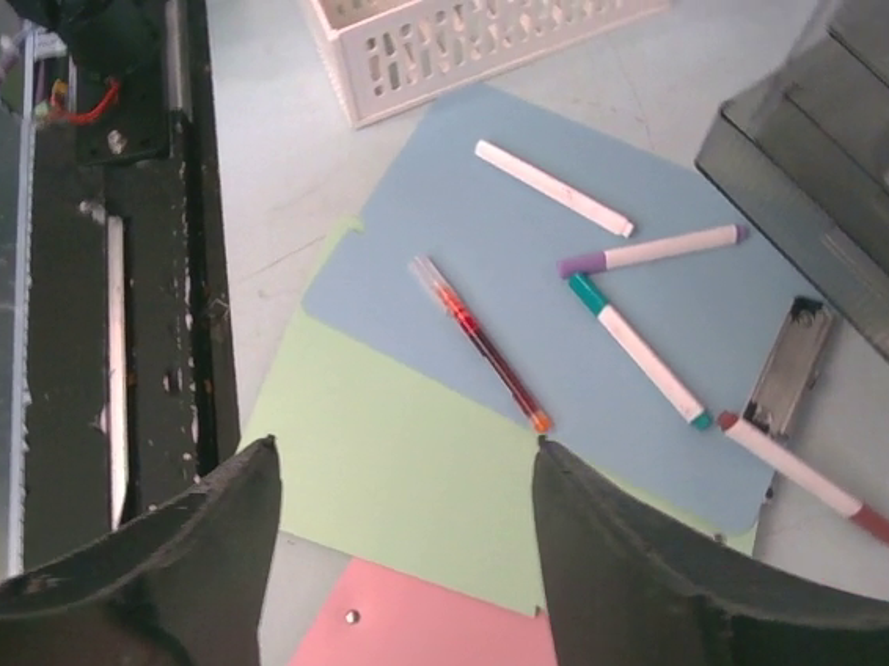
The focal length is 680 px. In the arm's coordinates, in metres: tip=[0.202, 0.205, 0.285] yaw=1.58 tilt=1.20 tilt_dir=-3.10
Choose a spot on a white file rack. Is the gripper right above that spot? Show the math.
White file rack: pixel (479, 47)
Going straight down, the gripper lands at: (448, 539)
Gap right in the image ≈ 0.030 m
Gap up in the image ≈ 0.335 m
Image right, in the arm's axes = (cos(yaw), sin(yaw)) = (cos(1.58), sin(1.58)) = (-0.009, 1.000)
Image up, in the arm's axes = (-sin(yaw), cos(yaw)) = (-1.000, -0.009)
Move = gap right × image right + gap up × image up = 0.030 × (-0.009, 1.000) + 0.335 × (-1.000, -0.009) = (-0.335, 0.027) m
New position = tip + move = (0.202, 0.205) + (-0.335, 0.027) = (-0.133, 0.232) m
Length of the move = √((-0.335)² + 0.027²) = 0.336 m
Lined up (within 0.02 m)? 0.336 ≥ 0.02, so no
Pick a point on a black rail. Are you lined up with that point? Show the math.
Black rail: pixel (134, 314)
Going straight down, the gripper lands at: (448, 539)
Gap right in the image ≈ -0.216 m
Gap up in the image ≈ 0.155 m
Image right, in the arm's axes = (cos(yaw), sin(yaw)) = (cos(1.58), sin(1.58)) = (-0.009, 1.000)
Image up, in the arm's axes = (-sin(yaw), cos(yaw)) = (-1.000, -0.009)
Move = gap right × image right + gap up × image up = -0.216 × (-0.009, 1.000) + 0.155 × (-1.000, -0.009) = (-0.153, -0.217) m
New position = tip + move = (0.202, 0.205) + (-0.153, -0.217) = (0.049, -0.012) m
Length of the move = √((-0.153)² + (-0.217)²) = 0.266 m
Lined up (within 0.02 m)? 0.266 ≥ 0.02, so no
